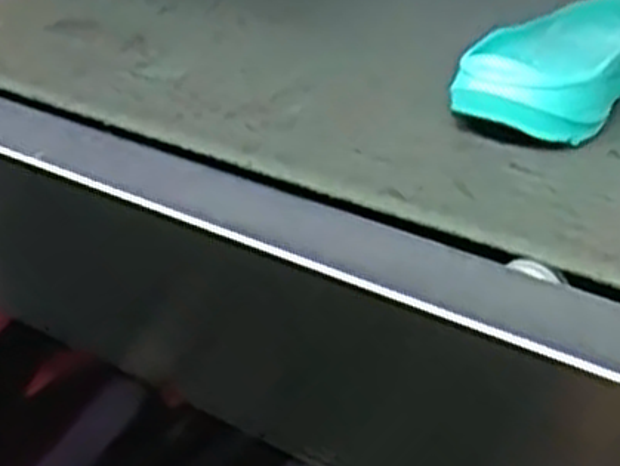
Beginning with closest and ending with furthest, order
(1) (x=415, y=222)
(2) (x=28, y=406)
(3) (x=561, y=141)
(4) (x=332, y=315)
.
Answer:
(1) (x=415, y=222), (3) (x=561, y=141), (4) (x=332, y=315), (2) (x=28, y=406)

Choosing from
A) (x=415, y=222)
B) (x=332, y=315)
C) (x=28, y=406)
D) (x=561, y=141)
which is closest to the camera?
(x=415, y=222)

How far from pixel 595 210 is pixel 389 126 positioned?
4.81 inches

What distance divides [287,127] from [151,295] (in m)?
0.21

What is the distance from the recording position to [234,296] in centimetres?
71.9

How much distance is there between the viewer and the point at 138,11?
72.4cm

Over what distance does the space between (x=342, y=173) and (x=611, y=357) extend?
6.80 inches

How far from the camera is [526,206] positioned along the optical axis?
48.4 centimetres

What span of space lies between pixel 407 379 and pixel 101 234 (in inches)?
8.41

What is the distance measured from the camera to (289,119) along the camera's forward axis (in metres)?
0.57

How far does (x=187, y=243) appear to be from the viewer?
0.72 metres

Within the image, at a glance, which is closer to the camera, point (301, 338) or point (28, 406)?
point (301, 338)

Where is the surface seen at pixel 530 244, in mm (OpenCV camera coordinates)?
(88, 5, 458)

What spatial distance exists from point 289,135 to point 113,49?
157mm

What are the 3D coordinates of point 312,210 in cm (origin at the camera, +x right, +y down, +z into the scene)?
(0.1, -0.9, 48.5)

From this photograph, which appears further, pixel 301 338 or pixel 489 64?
pixel 301 338

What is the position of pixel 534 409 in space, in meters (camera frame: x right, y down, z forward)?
(0.146, 0.114, 0.758)

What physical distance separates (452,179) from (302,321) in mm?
230

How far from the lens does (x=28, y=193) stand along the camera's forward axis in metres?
0.72

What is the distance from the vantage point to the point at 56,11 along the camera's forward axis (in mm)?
731

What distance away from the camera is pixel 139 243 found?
731 millimetres

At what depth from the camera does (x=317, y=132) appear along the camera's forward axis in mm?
554

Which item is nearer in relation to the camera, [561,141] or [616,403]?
[561,141]
